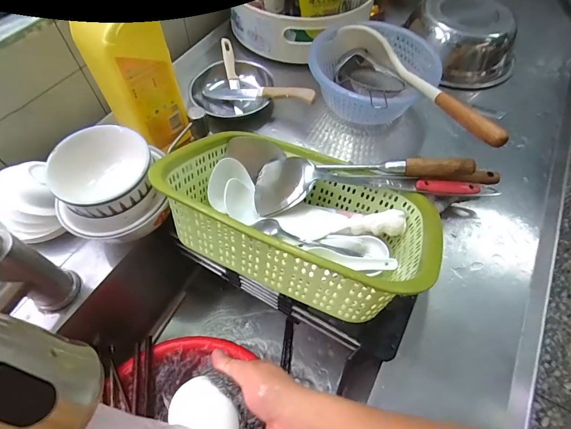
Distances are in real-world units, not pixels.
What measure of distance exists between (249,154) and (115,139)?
0.218 meters

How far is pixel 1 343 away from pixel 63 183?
0.997ft

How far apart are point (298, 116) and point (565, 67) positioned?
57.3cm

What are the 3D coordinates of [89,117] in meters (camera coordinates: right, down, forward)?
(-0.320, -0.159, 0.537)

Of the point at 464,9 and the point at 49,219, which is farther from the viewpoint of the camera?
the point at 464,9

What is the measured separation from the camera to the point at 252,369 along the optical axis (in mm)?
333

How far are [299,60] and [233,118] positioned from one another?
0.177 metres

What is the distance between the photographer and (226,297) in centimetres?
61.7

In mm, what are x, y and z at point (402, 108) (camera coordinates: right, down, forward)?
(203, -182, 567)

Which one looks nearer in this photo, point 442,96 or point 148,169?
point 148,169

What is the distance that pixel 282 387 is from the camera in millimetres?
317

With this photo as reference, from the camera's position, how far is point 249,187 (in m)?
0.504

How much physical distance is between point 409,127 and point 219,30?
1.466 feet

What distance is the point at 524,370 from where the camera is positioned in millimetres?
365

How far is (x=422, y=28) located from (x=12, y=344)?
2.528ft

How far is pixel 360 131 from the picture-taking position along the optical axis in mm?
568

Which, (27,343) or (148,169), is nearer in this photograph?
(27,343)

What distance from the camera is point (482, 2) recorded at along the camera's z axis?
0.625 meters

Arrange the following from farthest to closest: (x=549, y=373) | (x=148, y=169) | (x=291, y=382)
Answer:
1. (x=549, y=373)
2. (x=148, y=169)
3. (x=291, y=382)

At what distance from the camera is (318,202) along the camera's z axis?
0.530m

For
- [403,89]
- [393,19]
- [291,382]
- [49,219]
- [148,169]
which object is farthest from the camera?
[393,19]

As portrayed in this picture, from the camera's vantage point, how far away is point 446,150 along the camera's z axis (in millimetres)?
562

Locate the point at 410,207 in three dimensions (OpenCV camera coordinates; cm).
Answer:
(17.9, -1.0, 46.8)
